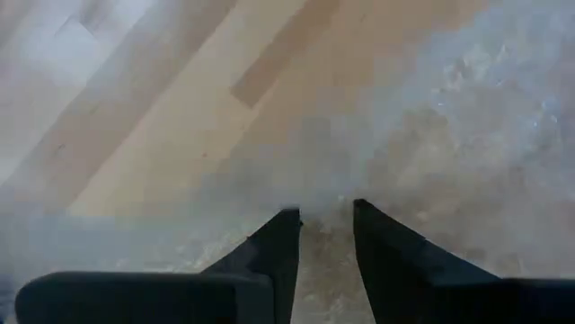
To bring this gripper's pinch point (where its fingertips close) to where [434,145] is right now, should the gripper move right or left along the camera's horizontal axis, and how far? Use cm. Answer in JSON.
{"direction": "right", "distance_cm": 4.2}

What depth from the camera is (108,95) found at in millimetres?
135

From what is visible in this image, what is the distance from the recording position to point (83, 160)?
0.133 m

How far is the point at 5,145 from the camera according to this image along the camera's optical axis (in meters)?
0.142

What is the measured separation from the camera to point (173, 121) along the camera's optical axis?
0.129 meters

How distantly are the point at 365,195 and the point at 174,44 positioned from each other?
106 mm

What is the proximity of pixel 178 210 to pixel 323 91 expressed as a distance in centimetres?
7.7

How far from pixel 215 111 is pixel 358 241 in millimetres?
80

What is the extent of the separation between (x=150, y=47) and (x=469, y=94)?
0.446 ft

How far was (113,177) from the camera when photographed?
0.424 ft

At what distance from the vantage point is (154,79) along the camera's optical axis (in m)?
0.132

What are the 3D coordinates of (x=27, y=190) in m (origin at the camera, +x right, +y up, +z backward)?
(-0.125, -0.012, -0.137)

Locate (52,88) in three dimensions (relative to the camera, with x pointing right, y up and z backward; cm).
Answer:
(-11.5, 3.7, -13.9)

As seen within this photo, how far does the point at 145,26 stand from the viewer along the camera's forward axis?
13.6 centimetres

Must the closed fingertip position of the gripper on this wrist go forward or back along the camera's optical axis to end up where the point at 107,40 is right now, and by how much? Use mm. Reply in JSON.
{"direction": "forward", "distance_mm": 29}

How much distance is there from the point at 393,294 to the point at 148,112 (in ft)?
0.403

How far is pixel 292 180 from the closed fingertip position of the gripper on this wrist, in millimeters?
16

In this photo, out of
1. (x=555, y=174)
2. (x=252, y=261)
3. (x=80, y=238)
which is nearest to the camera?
(x=252, y=261)

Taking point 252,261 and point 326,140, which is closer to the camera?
point 252,261

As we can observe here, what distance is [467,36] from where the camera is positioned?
107 mm

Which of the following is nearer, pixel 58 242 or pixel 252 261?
pixel 252 261

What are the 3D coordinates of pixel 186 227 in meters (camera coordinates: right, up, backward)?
(-0.043, -0.026, -0.120)

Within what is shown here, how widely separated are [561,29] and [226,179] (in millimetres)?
133

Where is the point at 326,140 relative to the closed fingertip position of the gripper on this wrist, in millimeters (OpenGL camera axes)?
(4, 28, -2)

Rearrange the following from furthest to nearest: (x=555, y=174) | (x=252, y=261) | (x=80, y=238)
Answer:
(x=80, y=238) > (x=555, y=174) > (x=252, y=261)

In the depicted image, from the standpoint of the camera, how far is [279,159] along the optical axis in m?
0.114

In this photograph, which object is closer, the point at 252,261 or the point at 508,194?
the point at 252,261
